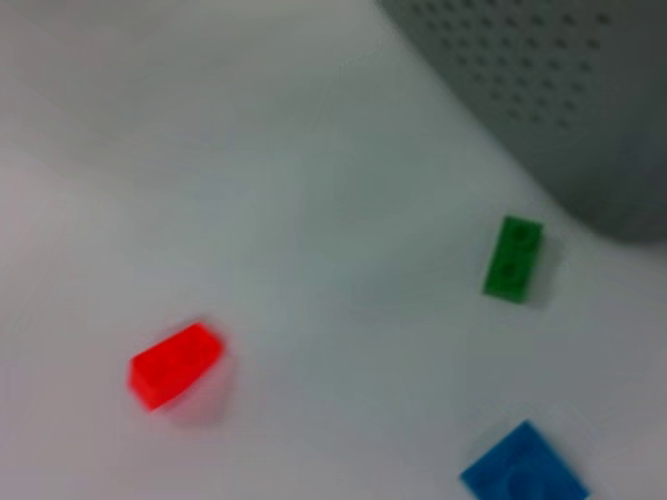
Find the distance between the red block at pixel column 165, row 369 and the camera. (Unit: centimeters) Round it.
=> 24 centimeters.
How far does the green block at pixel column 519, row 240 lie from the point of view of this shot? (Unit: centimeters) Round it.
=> 25 centimeters.
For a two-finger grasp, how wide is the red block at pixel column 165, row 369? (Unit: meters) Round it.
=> 0.02 meters.
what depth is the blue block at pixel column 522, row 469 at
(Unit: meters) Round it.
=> 0.23 meters.
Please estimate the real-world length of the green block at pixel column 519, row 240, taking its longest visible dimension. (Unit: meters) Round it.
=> 0.03 meters.
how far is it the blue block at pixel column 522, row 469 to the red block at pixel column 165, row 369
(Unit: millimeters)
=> 137 millimeters.
